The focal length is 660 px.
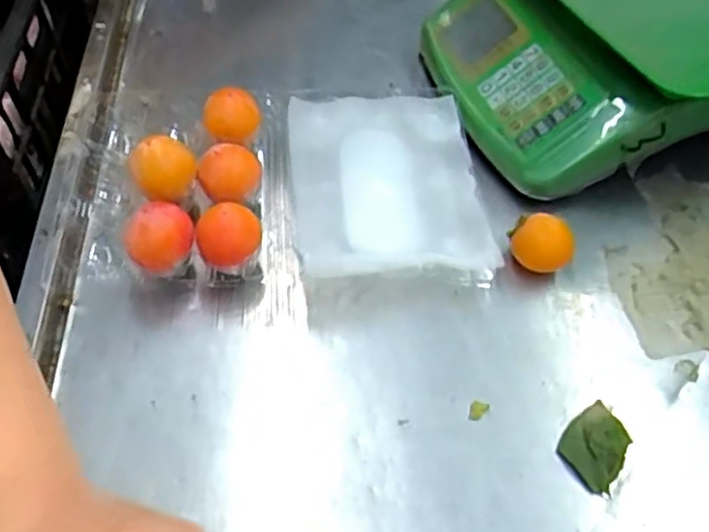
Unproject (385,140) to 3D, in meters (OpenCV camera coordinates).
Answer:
(0.026, -0.104, 0.551)

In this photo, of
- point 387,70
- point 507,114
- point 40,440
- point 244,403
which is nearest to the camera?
point 40,440

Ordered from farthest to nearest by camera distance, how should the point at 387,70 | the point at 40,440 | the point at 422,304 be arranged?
the point at 387,70
the point at 422,304
the point at 40,440

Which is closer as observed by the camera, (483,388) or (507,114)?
(483,388)

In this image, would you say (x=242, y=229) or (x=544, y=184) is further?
(x=544, y=184)

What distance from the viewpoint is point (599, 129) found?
1.654ft

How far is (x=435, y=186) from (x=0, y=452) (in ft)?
1.220

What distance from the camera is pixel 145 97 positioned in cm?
57.7

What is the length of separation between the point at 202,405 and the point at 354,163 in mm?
230

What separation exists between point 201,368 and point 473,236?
0.723ft

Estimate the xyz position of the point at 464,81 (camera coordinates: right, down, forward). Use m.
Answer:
(0.097, -0.163, 0.586)

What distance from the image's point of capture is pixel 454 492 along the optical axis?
0.407 metres

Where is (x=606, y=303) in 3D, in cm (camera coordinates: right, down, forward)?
(18.6, 2.8, 49.3)

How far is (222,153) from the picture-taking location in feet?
1.622

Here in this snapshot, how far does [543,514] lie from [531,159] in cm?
26.7

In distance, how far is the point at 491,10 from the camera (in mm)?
627

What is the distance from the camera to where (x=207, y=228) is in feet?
1.505

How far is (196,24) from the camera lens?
696 millimetres

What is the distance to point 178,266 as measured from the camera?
1.540 feet

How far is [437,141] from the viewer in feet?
1.783

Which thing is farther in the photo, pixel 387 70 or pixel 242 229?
pixel 387 70

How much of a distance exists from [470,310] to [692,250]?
0.622 ft

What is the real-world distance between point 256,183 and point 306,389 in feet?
0.532
